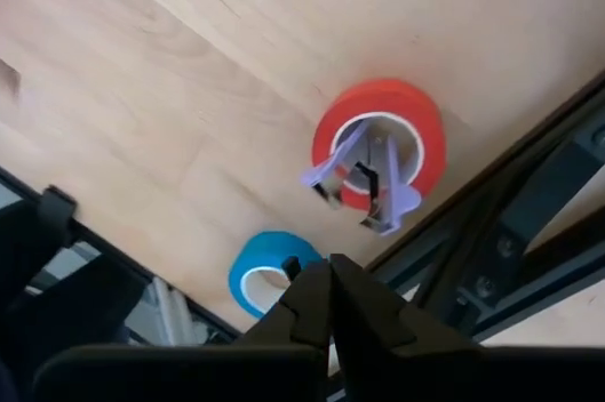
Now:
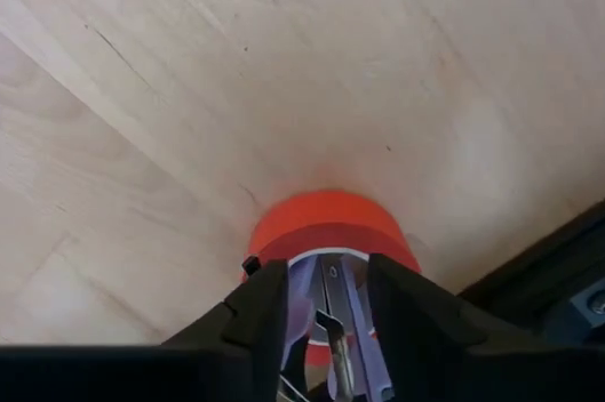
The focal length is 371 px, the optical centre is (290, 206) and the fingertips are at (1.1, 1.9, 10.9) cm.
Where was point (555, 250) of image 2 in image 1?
[569, 103]
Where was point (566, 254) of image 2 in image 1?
[578, 103]
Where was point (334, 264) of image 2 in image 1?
[379, 136]
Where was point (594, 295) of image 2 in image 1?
[596, 131]
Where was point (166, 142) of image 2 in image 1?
[259, 60]
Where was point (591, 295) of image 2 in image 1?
[594, 131]
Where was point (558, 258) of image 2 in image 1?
[570, 109]
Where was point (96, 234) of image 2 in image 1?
[223, 134]
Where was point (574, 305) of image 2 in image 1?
[578, 143]
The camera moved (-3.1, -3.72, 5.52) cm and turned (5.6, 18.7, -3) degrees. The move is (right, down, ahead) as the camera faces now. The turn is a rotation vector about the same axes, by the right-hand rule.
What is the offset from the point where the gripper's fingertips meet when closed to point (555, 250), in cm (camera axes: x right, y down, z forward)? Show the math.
Same point in image 1: (569, 103)
Lens distortion: small
With the camera's turn undone = (569, 103) rotated by (-5.6, -18.7, 3) degrees = (412, 164)
Parallax in x = 412 - 555 = -143 px
Pixels from centre = 412 - 290 = 122 px
Depth = (focal length * move right - pixels from centre * move ahead) / parallax = (371 * (-3.1) - 122 * 5.52) / (-143) = (-1150.1 - 673.44) / (-143) = -1823.54 / (-143) = 12.8 cm
Right of the camera = (x - centre x) * depth / focal length = (555 - 290) * 12.8 / 371 = 9.1 cm
Down from the camera = (y - centre y) * depth / focal length = (250 - 206) * 12.8 / 371 = 1.5 cm
From the fingertips = (right, down, depth) - fingertips = (9.1, 1.5, 12.8) - (1.1, 1.9, 10.9) = (8.0, -0.4, 1.9) cm
Between the fingers? no
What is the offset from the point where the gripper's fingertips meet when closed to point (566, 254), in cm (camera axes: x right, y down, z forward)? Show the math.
Same point in image 1: (578, 103)
Lens distortion: small
With the camera's turn undone = (578, 103) rotated by (-5.6, -18.7, 3) degrees = (418, 164)
Parallax in x = 418 - 566 = -148 px
Pixels from centre = 418 - 290 = 128 px
Depth = (focal length * move right - pixels from centre * move ahead) / parallax = (371 * (-3.1) - 128 * 5.52) / (-148) = (-1150.1 - 706.56) / (-148) = -1856.66 / (-148) = 12.5 cm
Right of the camera = (x - centre x) * depth / focal length = (566 - 290) * 12.5 / 371 = 9.3 cm
Down from the camera = (y - centre y) * depth / focal length = (254 - 206) * 12.5 / 371 = 1.6 cm
From the fingertips = (right, down, depth) - fingertips = (9.3, 1.6, 12.5) - (1.1, 1.9, 10.9) = (8.2, -0.3, 1.6) cm
Between the fingers? no
